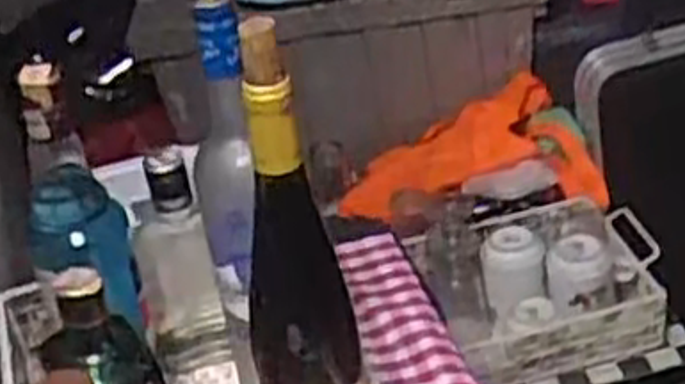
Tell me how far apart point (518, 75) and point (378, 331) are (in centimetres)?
94.3

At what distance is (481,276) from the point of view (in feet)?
5.113

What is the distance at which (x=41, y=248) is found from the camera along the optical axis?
0.890m

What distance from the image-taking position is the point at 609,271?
60.80 inches

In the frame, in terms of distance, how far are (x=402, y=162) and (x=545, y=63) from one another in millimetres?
275

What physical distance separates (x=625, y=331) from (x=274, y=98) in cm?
91.6

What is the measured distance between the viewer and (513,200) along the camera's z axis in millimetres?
1716

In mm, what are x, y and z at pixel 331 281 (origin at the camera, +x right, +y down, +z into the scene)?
(-7, 61, 825)

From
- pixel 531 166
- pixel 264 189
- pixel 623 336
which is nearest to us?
pixel 264 189

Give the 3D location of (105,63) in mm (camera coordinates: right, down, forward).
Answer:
(-371, -202, 1960)

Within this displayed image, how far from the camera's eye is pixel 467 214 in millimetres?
1639

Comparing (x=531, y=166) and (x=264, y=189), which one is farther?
(x=531, y=166)

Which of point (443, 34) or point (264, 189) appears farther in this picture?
point (443, 34)

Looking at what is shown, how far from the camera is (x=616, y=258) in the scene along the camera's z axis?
155.4 cm

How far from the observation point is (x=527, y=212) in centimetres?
168.9

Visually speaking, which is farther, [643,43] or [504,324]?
[643,43]

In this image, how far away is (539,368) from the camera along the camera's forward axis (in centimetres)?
148.8

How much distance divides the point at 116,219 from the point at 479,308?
761mm

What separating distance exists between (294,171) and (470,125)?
3.756ft

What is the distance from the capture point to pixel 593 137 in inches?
70.26

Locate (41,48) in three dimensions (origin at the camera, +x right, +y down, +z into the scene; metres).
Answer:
(-0.450, -0.214, 1.877)

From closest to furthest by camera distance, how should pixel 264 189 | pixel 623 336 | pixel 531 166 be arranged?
pixel 264 189 → pixel 623 336 → pixel 531 166

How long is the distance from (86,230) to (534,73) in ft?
3.773
